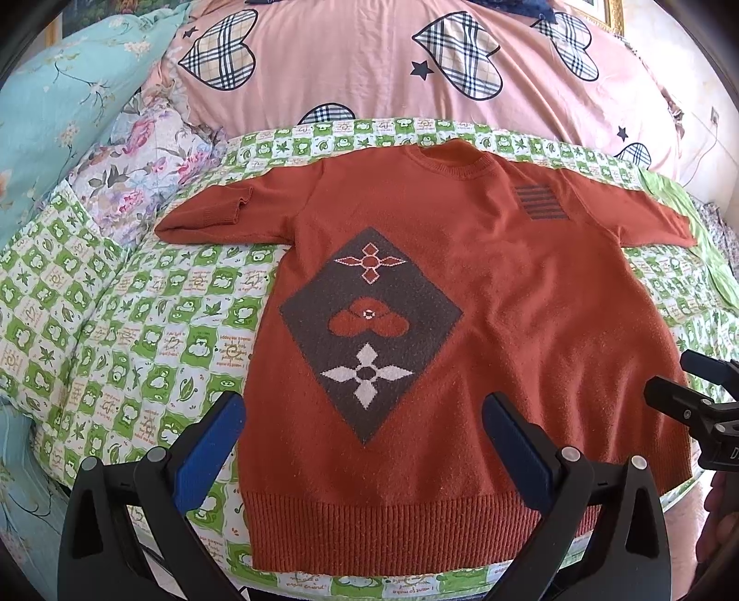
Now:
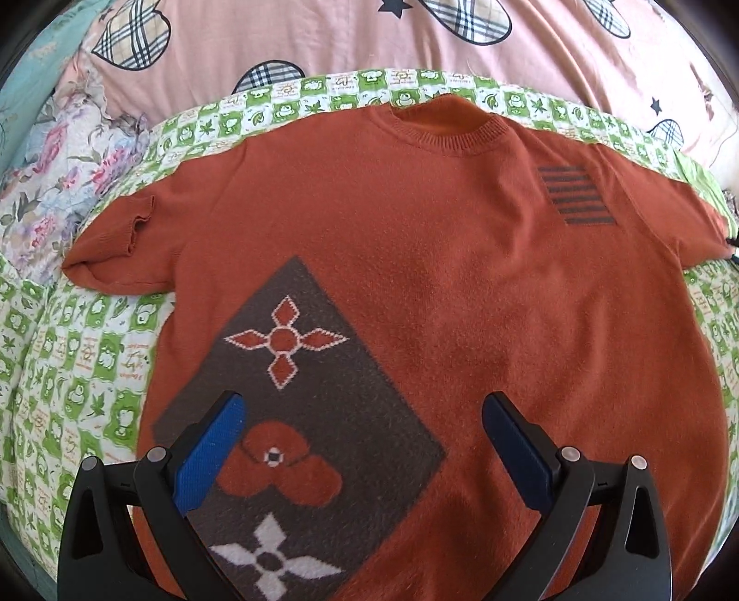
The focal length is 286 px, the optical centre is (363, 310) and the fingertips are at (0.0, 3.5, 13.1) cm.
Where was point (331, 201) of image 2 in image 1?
[387, 200]
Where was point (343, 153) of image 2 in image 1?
[391, 173]
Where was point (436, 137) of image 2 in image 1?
[448, 167]
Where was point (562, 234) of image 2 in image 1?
[528, 224]
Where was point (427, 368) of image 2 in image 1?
[448, 276]
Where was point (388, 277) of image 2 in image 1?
[425, 236]
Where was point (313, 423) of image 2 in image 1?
[391, 298]
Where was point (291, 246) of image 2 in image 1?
[367, 221]
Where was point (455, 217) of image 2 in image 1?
[460, 211]
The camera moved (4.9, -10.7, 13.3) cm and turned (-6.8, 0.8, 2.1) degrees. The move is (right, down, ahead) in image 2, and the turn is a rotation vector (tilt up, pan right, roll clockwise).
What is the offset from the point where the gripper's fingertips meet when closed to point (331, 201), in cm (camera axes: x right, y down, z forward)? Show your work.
Match in image 1: (387, 200)
Lens distortion: too large to triangulate
Estimated depth ≈ 22.0 cm
Right of the camera ≈ -2.6 cm
Down from the camera ≈ -8.9 cm
From the fingertips = (right, down, depth) − fingertips = (-2.6, -8.9, 22.0) − (0.0, 3.5, 13.1) = (-2.6, -12.4, 8.9) cm
Between the fingers? no
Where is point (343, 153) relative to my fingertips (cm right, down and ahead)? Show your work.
Match in image 1: (391, 173)
Lens distortion: too large to triangulate
Estimated depth ≈ 24.9 cm
Right of the camera ≈ -1.9 cm
Down from the camera ≈ -15.3 cm
From the fingertips = (right, down, depth) − fingertips = (-1.9, -15.3, 24.9) − (0.0, 3.5, 13.1) = (-1.9, -18.8, 11.8) cm
Between the fingers? no
